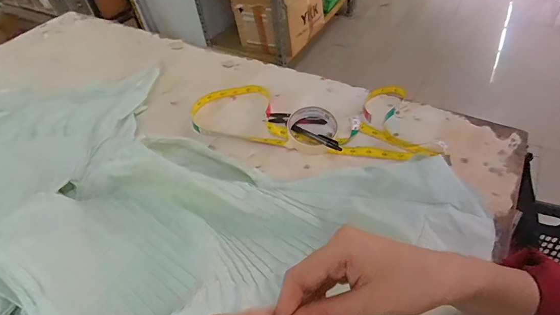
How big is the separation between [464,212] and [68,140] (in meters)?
0.619

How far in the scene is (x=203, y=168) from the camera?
0.562 m

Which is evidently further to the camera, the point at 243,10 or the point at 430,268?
the point at 243,10

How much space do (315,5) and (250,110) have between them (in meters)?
1.368

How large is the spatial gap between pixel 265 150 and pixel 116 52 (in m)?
0.513

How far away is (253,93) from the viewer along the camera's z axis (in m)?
0.681

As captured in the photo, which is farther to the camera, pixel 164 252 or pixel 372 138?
pixel 372 138

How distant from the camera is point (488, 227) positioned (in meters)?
0.444

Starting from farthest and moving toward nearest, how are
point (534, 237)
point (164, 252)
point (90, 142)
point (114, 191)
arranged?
point (534, 237) > point (90, 142) > point (114, 191) > point (164, 252)

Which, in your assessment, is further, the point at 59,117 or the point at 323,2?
the point at 323,2

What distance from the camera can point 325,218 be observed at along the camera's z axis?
18.22 inches

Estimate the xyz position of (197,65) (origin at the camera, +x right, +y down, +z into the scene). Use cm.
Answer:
(-18.0, -20.1, 77.9)

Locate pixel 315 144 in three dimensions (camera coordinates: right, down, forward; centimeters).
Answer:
(5.9, -2.1, 57.0)

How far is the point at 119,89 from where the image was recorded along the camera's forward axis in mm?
702

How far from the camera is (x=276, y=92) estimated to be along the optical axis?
0.692 metres

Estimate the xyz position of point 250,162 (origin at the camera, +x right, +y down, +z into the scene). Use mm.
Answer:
(-47, 7, 583)

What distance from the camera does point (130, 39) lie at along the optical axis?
0.878 m

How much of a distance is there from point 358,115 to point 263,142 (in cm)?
18.1

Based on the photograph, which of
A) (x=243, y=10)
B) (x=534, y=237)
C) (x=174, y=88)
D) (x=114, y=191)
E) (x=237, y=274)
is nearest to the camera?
(x=237, y=274)

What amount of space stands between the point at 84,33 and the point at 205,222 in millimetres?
721

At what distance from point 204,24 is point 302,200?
1.652 metres

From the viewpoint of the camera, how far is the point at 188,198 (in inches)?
20.55

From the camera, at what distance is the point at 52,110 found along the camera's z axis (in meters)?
0.643
